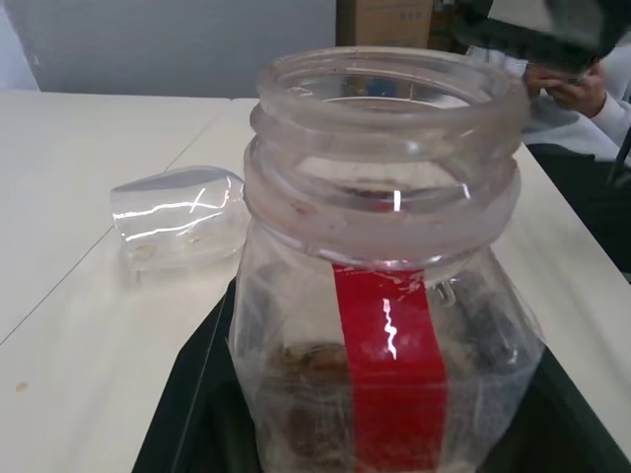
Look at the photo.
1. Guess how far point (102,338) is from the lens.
0.245m
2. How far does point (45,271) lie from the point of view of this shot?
0.297m
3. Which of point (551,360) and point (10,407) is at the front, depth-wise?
point (551,360)
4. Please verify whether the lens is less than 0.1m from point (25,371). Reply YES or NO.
NO
